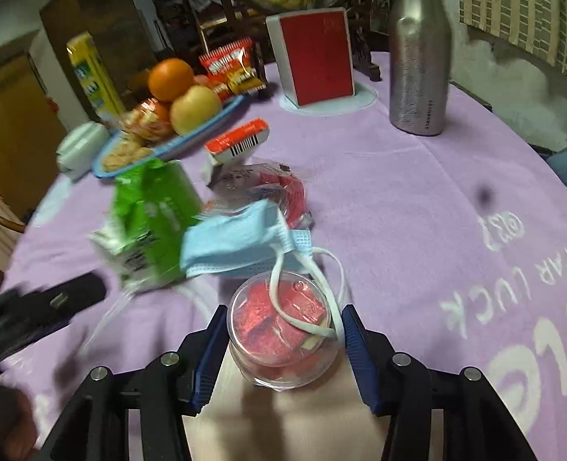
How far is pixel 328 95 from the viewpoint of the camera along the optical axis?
0.33m

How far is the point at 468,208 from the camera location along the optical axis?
172 millimetres

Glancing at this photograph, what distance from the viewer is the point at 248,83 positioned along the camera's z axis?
0.35m

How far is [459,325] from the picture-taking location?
0.12 metres

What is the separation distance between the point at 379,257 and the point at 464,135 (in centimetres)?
21.9

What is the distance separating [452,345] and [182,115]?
1.263 feet

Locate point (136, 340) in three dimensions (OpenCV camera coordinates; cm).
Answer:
(-11.6, 8.3, 15.9)

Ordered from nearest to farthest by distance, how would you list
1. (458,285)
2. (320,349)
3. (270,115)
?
1. (320,349)
2. (458,285)
3. (270,115)

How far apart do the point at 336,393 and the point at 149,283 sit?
0.15 m

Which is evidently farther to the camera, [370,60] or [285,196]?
[370,60]

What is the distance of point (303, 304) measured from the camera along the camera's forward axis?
10.9 centimetres

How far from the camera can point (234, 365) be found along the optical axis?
13.7 cm

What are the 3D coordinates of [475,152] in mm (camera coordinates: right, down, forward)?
(214, -92, 214)

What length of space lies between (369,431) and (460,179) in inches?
8.75

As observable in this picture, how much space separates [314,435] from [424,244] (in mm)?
145

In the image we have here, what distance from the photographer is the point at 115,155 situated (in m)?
0.35

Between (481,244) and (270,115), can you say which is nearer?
(481,244)

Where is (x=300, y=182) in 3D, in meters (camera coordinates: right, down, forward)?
(0.013, -0.036, 0.187)

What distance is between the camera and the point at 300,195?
0.19 m

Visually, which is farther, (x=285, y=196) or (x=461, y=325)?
(x=285, y=196)

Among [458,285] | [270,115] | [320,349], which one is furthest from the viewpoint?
[270,115]

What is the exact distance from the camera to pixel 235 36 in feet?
1.12

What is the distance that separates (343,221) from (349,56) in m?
0.27
